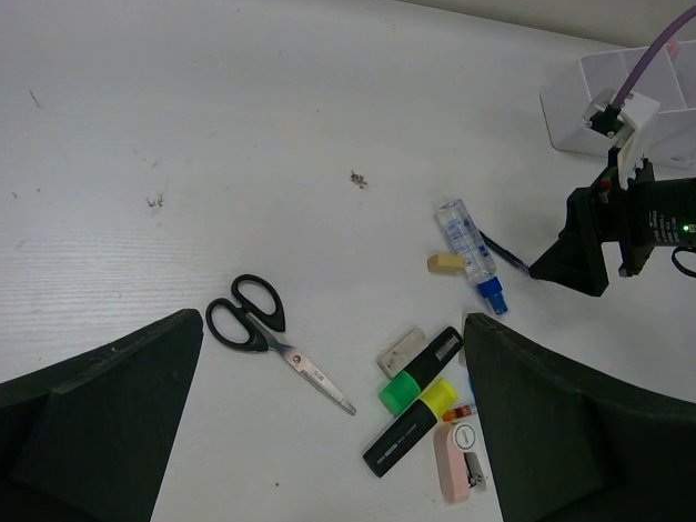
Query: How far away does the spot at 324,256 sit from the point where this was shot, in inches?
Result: Approximately 16.4 in
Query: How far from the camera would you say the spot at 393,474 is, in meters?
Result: Approximately 0.375 m
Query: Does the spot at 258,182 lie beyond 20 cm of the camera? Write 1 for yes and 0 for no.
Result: 1
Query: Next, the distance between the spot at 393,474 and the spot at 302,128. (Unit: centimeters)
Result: Approximately 34.5 cm
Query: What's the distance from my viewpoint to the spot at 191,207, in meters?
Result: Approximately 0.386 m
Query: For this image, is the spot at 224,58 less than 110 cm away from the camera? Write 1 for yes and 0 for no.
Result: 1
